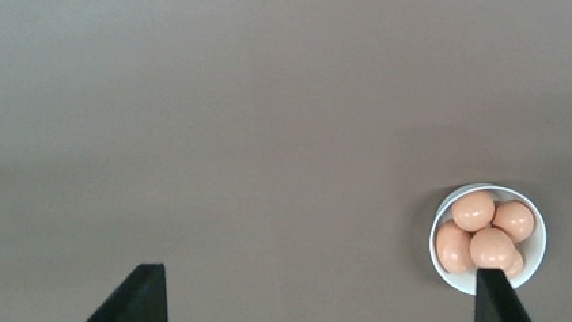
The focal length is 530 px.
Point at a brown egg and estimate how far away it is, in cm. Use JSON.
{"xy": [473, 211], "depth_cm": 52.1}
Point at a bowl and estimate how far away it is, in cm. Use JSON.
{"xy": [534, 247], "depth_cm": 53.8}
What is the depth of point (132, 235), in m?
0.576
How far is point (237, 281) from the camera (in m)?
0.584
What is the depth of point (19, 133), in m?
0.560
